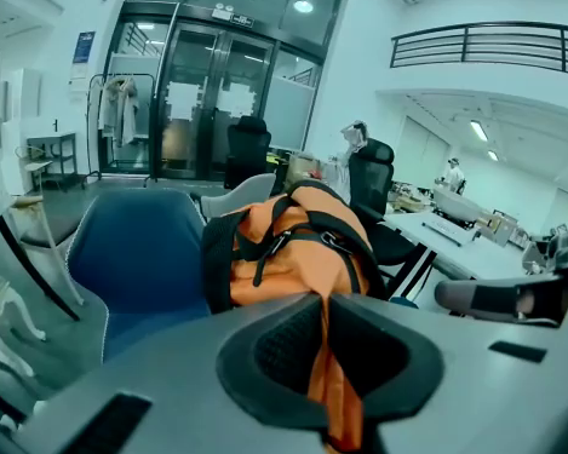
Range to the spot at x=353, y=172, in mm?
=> 1247 mm.
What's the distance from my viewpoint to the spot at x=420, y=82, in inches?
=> 73.1 in.
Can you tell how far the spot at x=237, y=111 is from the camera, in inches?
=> 100.3 in.
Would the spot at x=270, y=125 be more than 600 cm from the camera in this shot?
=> No.
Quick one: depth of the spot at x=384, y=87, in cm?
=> 250.1 cm.
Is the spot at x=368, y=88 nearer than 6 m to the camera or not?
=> Yes.
